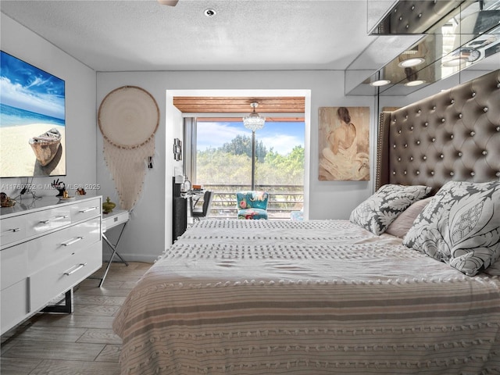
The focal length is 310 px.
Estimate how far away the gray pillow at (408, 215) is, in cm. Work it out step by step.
Edge pixels: (431, 196), (400, 238)
Real span ≈ 34.2 cm
Span in the image = sqrt((431 - 400)^2 + (238 - 196)^2) = 52 px
Depth = focal length * real span / span in the image = 310 * 34.2 / 52 = 203.9 cm
